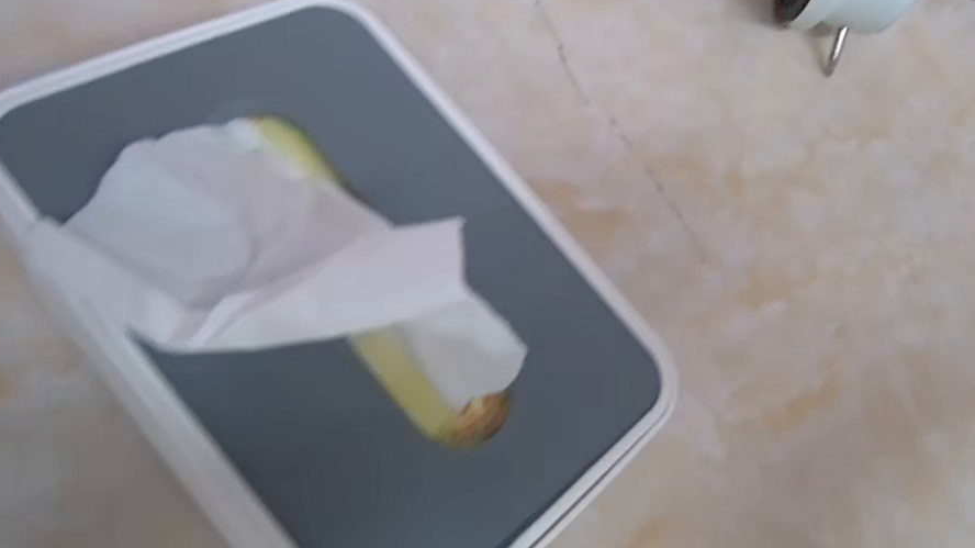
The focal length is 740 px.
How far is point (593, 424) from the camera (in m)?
0.216
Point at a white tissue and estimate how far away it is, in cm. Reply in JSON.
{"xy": [217, 250], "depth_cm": 18.4}
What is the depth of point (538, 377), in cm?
21.7
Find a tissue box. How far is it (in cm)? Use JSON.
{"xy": [378, 530], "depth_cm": 18.3}
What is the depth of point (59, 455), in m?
0.218
